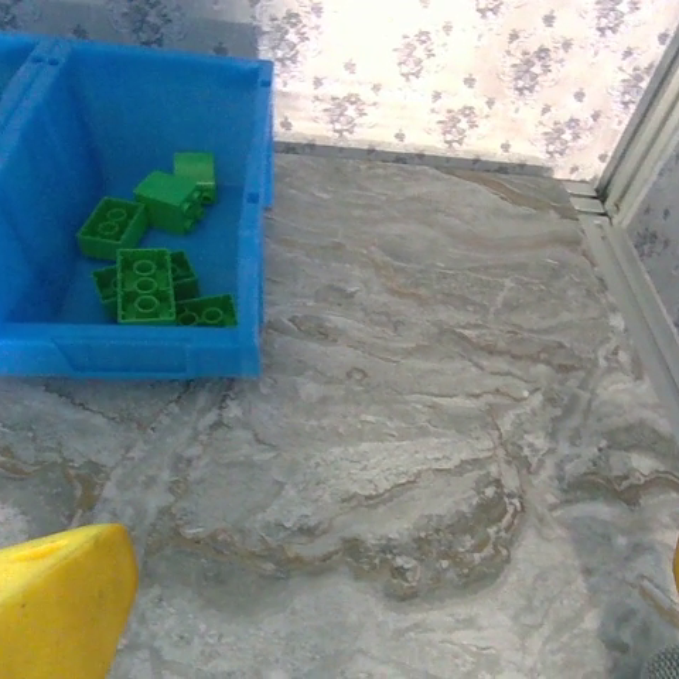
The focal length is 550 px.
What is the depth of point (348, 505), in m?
0.331
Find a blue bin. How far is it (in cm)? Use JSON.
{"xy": [70, 120], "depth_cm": 38.7}
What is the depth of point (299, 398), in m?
0.372
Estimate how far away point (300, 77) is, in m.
0.517
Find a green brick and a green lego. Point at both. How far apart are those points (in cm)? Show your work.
Green brick: at (146, 300), depth ≈ 34.4 cm
Green lego: at (118, 222), depth ≈ 41.3 cm
Offset in the image plane ≈ 8.3 cm
Depth offset = 41.3 - 34.4 = 6.9 cm
Straight-line distance = √(offset in the image plane² + depth offset²) = √(8.3² + 6.9²) = 10.8 cm
